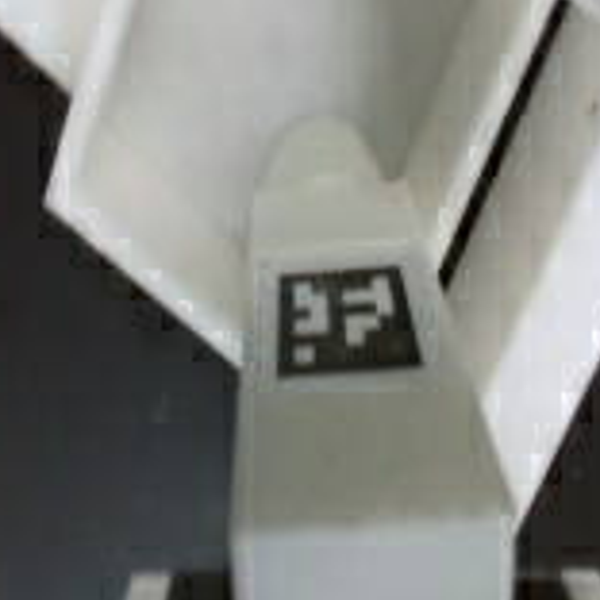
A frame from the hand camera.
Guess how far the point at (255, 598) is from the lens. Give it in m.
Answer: 0.063 metres
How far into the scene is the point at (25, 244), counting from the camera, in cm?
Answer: 14.6 centimetres
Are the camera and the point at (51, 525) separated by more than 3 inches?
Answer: yes
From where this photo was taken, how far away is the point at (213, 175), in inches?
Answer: 5.6 inches
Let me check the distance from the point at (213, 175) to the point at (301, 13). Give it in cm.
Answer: 3.0 centimetres
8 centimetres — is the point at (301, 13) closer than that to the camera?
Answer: no
